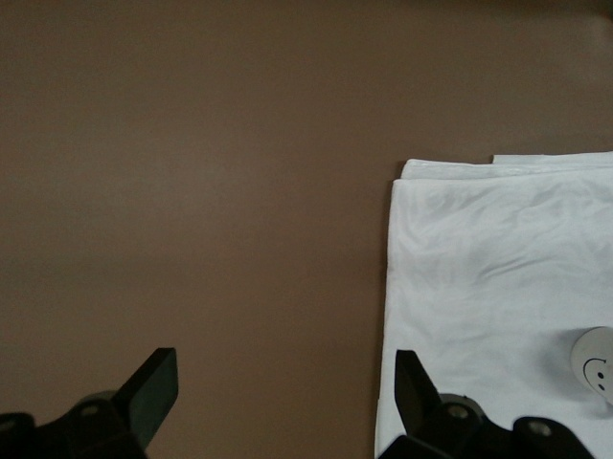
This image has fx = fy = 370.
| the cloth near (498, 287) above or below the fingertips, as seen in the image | above |
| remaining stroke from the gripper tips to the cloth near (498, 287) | 325 mm |
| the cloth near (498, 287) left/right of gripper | right |
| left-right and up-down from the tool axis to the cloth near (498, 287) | 261 mm to the right, 38 mm down |
